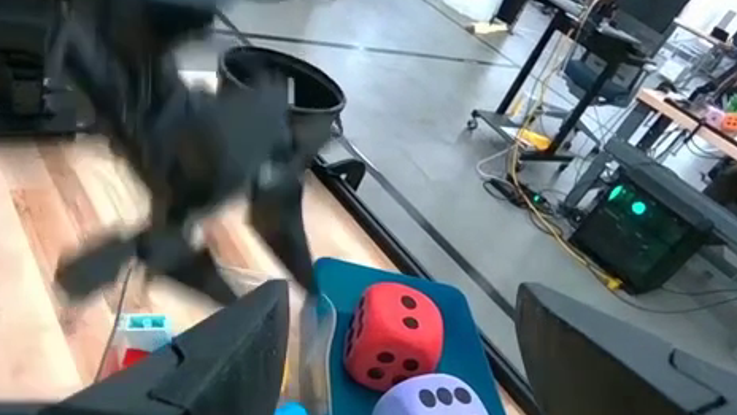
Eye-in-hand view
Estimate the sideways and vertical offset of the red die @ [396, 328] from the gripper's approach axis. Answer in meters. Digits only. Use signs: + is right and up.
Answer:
[0.027, -0.216]
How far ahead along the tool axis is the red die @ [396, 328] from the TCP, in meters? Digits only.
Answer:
0.324
